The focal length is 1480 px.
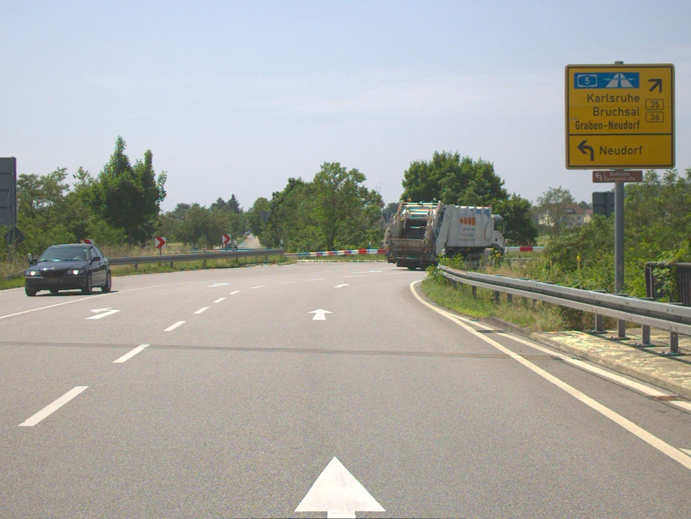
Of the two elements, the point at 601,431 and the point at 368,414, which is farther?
the point at 368,414

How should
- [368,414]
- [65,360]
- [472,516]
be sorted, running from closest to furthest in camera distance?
1. [472,516]
2. [368,414]
3. [65,360]

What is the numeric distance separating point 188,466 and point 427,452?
1730mm

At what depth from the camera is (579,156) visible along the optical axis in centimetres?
2387

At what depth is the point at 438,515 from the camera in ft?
26.6

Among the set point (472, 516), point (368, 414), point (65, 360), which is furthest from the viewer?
point (65, 360)

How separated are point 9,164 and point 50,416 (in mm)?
42383

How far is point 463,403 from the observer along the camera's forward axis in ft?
44.0

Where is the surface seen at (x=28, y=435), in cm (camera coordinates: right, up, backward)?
(-235, -130, -1097)

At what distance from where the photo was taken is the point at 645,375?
16.0 m

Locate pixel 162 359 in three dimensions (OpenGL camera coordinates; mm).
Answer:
(-2211, -1199, -17852)

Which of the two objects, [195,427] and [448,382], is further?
[448,382]

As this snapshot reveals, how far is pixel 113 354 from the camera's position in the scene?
18.5 metres

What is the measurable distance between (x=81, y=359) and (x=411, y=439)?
7795 millimetres

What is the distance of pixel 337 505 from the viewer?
8.31 meters

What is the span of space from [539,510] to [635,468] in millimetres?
1897

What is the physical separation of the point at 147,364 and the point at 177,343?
3206 millimetres

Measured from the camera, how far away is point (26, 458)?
993 cm

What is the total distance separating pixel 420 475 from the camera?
9.35 metres

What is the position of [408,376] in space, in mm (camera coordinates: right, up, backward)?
(680, -1251, -16012)

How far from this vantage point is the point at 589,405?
13.3 metres

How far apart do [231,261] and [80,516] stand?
6547 centimetres

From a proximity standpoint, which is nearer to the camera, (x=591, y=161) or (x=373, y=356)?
(x=373, y=356)
